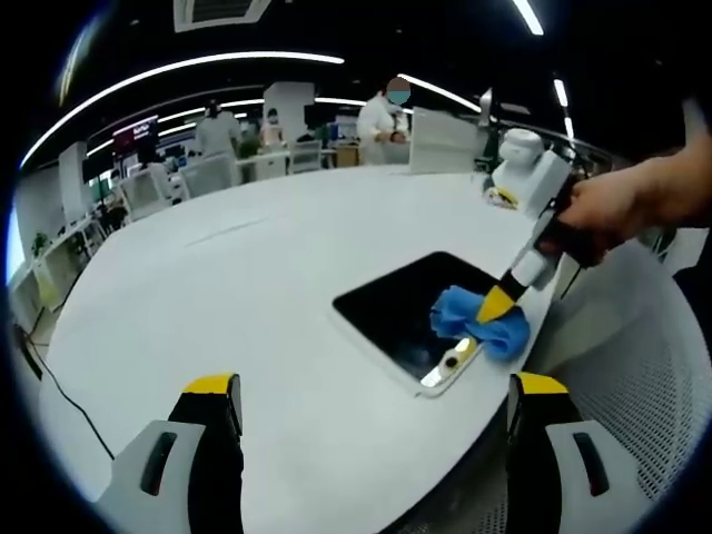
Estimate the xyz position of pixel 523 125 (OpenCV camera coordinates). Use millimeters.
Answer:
(4082, -3866, 4320)

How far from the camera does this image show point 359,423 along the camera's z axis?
0.160 meters

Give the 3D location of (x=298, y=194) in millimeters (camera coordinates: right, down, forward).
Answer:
(-238, -264, 750)

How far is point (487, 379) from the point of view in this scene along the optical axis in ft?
0.623

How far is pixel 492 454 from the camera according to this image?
0.410ft

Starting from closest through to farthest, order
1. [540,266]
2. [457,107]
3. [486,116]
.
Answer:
[540,266] < [486,116] < [457,107]

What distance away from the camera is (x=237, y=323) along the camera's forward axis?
0.245 m

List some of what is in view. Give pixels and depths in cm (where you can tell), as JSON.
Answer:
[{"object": "mesh chair", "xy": [656, 367]}, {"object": "blue cleaning cloth", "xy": [480, 323], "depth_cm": 22.6}, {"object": "dark rectangular mirror", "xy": [406, 300]}, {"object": "white round table", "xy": [245, 289], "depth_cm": 30.1}]

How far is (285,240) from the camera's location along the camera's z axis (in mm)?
435

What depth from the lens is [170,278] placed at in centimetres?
31.1

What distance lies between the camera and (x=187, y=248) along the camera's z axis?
0.409 metres

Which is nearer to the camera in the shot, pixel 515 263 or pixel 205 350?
pixel 515 263

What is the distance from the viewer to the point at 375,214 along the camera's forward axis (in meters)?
0.573

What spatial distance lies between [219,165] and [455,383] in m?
1.971

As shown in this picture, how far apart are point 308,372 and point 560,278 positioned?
0.458m

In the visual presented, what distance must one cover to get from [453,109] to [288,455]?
22.599 feet

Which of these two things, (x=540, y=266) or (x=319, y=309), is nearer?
(x=540, y=266)

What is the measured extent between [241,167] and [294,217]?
2.768m
